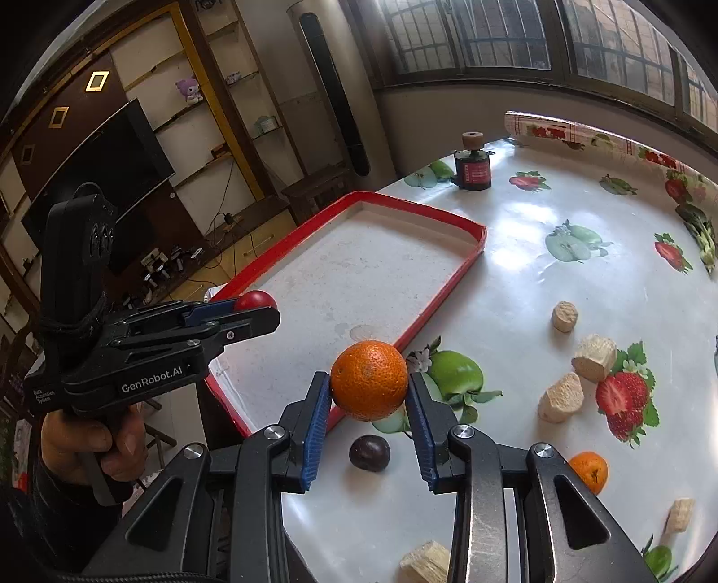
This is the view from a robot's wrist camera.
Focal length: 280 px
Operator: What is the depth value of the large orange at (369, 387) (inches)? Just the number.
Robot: 4.3
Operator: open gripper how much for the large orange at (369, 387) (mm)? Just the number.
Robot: 33
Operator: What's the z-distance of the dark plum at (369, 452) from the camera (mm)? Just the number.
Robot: 166
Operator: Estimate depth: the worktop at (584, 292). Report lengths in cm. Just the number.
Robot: 21.3
